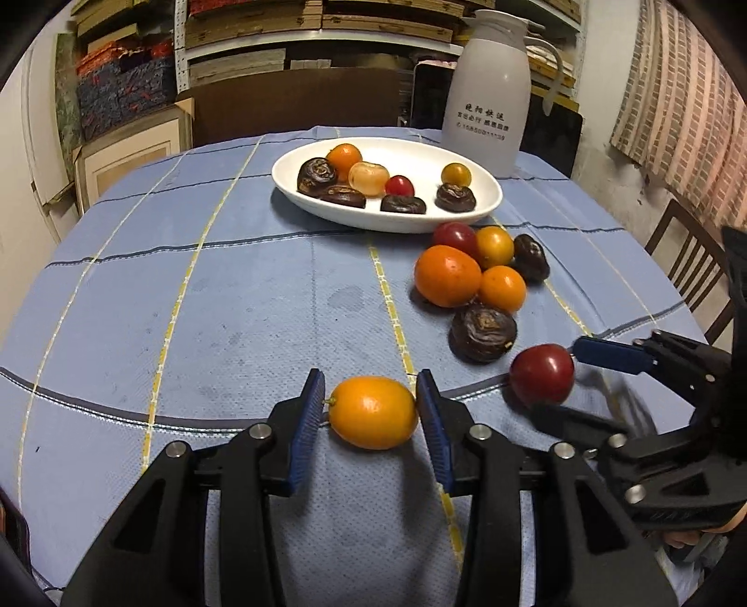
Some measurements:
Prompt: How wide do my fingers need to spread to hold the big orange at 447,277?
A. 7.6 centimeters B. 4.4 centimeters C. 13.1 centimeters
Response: B

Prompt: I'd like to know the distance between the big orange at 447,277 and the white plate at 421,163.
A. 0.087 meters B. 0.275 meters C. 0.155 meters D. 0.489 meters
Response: B

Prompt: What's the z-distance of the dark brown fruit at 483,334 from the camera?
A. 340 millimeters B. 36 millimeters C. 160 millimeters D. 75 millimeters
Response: C

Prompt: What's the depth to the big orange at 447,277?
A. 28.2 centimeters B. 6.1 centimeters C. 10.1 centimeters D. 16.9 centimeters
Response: D

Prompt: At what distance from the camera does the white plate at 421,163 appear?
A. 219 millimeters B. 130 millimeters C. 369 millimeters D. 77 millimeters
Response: C

